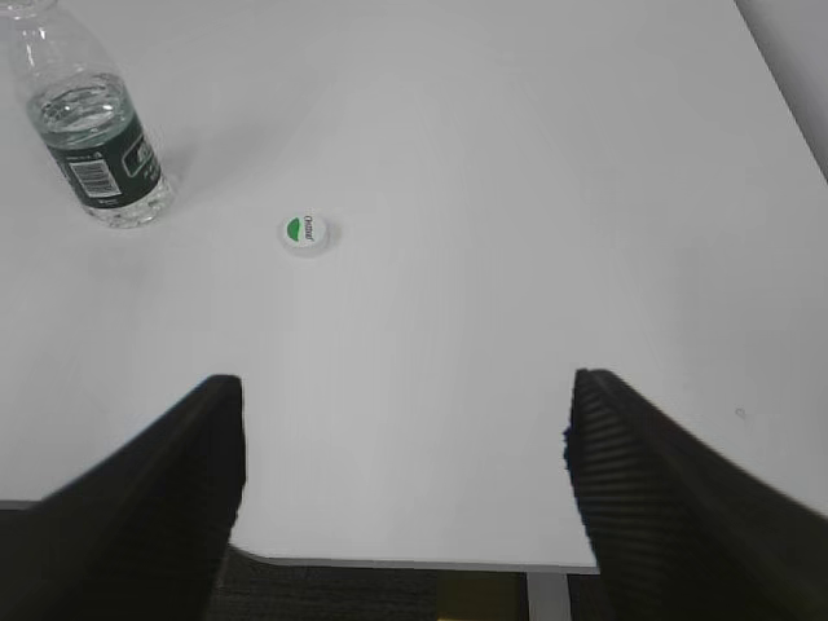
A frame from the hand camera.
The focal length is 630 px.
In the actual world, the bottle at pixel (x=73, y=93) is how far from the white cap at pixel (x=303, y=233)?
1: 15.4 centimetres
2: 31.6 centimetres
1
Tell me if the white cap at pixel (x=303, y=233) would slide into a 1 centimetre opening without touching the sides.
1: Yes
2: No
2
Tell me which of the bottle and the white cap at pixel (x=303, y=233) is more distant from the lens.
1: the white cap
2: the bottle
1
